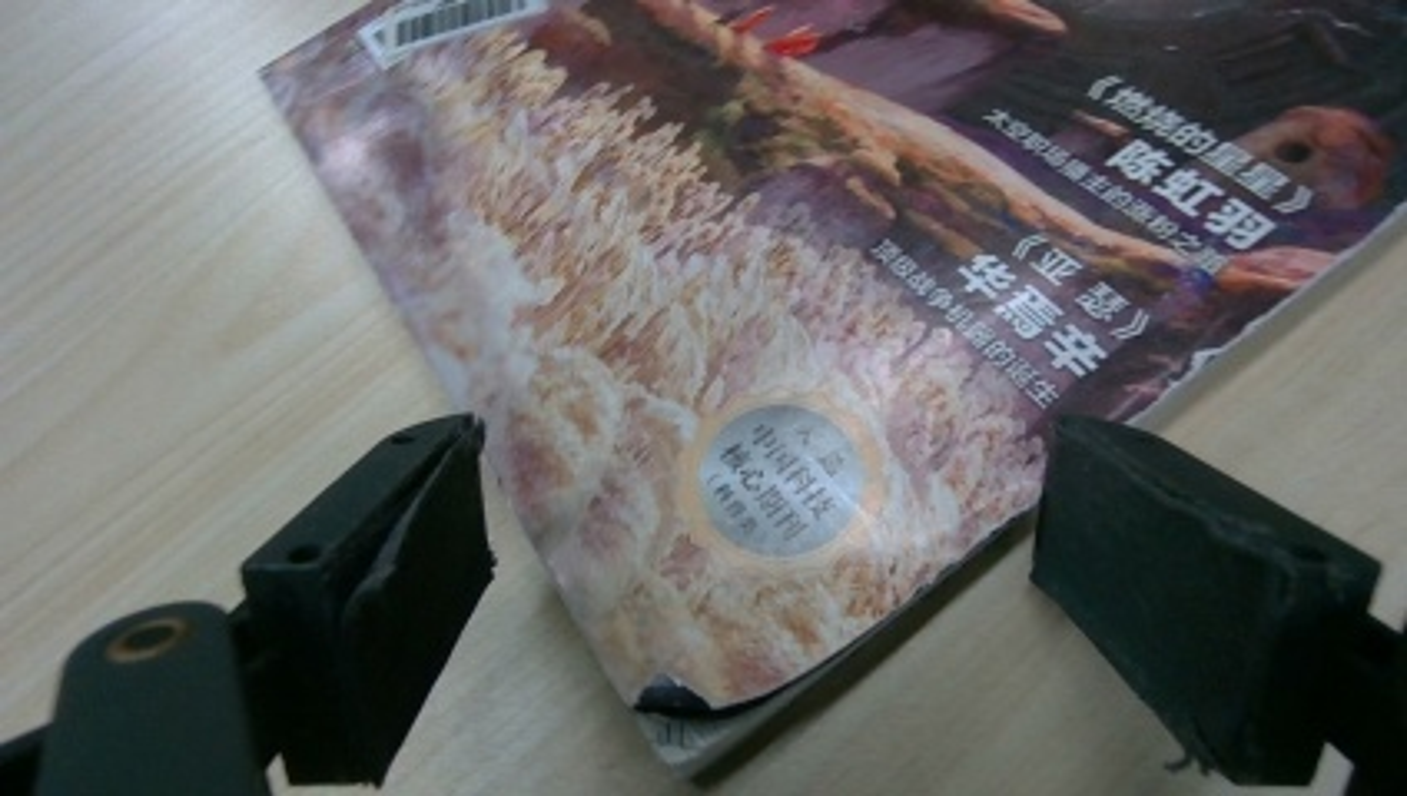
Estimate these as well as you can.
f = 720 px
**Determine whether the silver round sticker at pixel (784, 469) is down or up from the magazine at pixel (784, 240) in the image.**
Down.

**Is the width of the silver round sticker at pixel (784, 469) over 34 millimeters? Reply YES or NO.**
NO.

